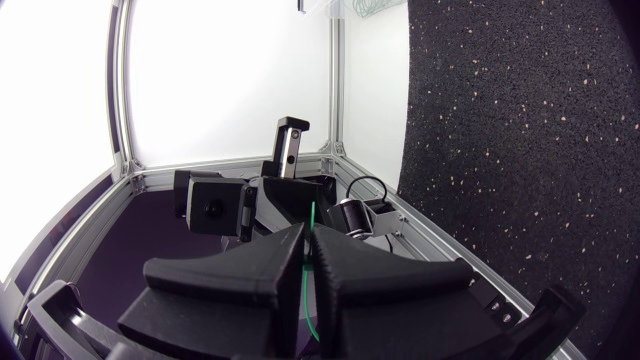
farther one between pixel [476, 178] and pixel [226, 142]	pixel [226, 142]
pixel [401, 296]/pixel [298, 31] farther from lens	pixel [298, 31]
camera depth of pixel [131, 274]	1.307 m
